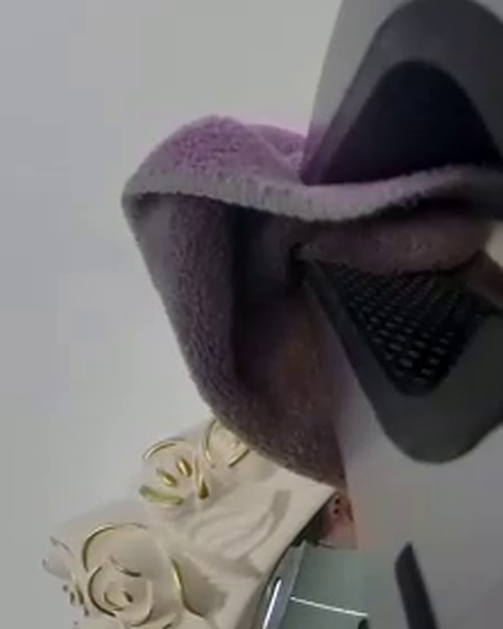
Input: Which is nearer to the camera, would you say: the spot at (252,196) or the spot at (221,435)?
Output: The spot at (252,196).
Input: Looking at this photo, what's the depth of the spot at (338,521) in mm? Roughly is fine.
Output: 118 mm.
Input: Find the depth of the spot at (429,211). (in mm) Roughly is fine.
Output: 104 mm.
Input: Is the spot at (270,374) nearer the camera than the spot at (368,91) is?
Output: No.
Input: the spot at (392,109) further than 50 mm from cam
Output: Yes.
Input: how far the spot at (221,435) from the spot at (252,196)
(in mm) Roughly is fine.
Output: 82 mm.
